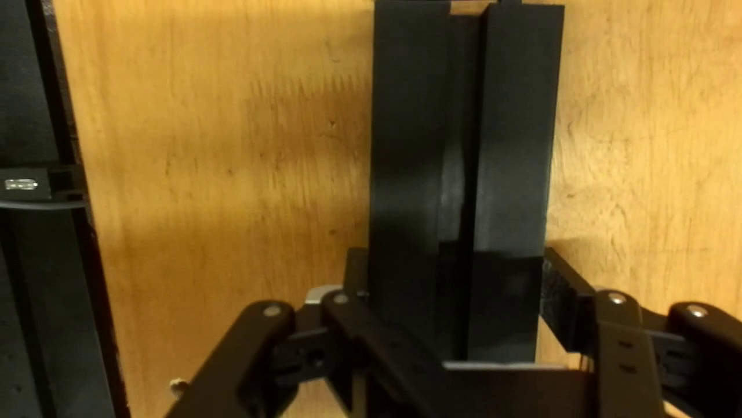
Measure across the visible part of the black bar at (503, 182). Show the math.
Real span ≈ 2.4 cm
Edges: (478, 181), (548, 184)
Apparent span = √((548 − 478)² + (184 − 181)²) = 70 px
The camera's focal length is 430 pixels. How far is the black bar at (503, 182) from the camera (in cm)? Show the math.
Distance = focal length × real span ÷ apparent span = 430 × 2.4 ÷ 70 = 14.7 cm
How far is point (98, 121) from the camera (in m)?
0.169
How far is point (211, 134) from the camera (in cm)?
16.9
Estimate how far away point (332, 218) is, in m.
0.174
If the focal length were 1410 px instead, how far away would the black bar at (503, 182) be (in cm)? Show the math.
Distance = focal length × real span ÷ apparent span = 1410 × 2.4 ÷ 70 = 48.3 cm
